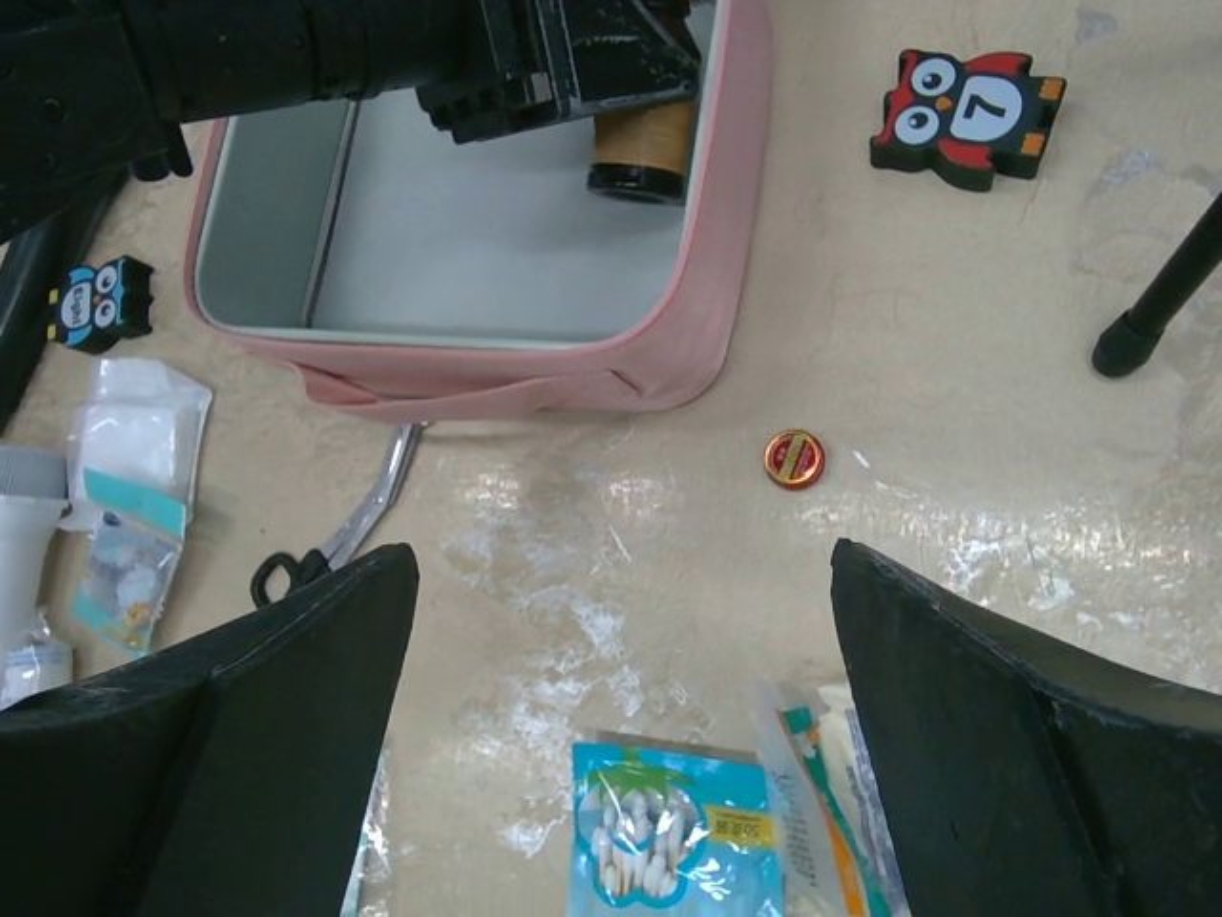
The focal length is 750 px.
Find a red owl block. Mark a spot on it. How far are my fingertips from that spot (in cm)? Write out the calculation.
Where the fingertips would meet: at (619, 560), depth ~ 14.9 cm
Red owl block: at (969, 123), depth ~ 31.2 cm
Ahead = object depth - fingertip depth = 31.2 - 14.9 = 16.3 cm
Right of the fingertips ~ 14.5 cm
Down from the fingertips ~ -16.3 cm
Distance = sqrt(ahead**2 + right**2 + down**2) = sqrt(16.3**2 + 14.5**2 + (-16.3)**2) = 27.2 cm
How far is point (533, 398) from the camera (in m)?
0.328
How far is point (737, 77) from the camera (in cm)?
30.2
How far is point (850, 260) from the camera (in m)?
0.337
